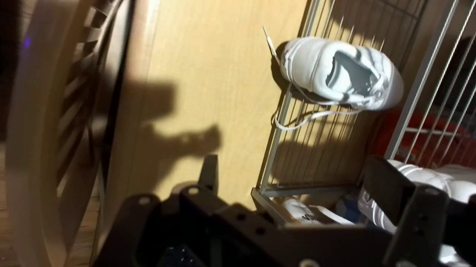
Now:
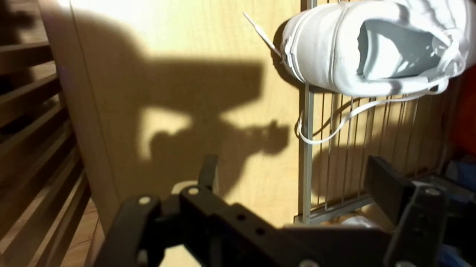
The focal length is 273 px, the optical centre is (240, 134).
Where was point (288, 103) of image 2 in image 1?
[272, 96]
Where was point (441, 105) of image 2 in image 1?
[366, 135]
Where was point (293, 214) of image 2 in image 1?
[252, 186]
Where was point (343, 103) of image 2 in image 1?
[306, 110]
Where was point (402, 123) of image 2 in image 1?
[340, 140]
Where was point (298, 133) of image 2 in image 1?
[273, 121]
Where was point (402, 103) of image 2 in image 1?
[343, 124]
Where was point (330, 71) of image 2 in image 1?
[312, 73]
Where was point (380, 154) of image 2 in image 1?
[322, 159]
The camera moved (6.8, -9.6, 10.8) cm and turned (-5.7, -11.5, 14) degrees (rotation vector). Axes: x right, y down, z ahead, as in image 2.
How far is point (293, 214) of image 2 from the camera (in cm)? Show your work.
Same point in image 1: (252, 186)
Lens distortion: small
Corrected for the turn = (252, 186) rotated by (5.7, 11.5, -14) degrees = (316, 148)
Disparity in y = 148 - 214 = -66 px
Pixels from centre = 148 - 134 = 14 px
Depth = (focal length · move down - pixels from centre · move ahead) / disparity = (273 · (-9.6) - 14 · 10.8) / (-66) = (-2620.8 - 151.2) / (-66) = -2772 / (-66) = 42.0 cm
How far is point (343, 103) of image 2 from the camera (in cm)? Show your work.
Same point in image 1: (306, 110)
Lens distortion: small
Corrected for the turn = (306, 110) rotated by (5.7, 11.5, -14) degrees = (357, 56)
Disparity in y = 56 - 103 = -47 px
Pixels from centre = 56 - 134 = -78 px
Depth = (focal length · move down - pixels from centre · move ahead) / disparity = (273 · (-9.6) - (-78) · 10.8) / (-47) = (-2620.8 - (-842.4)) / (-47) = -1778.4 / (-47) = 37.8 cm
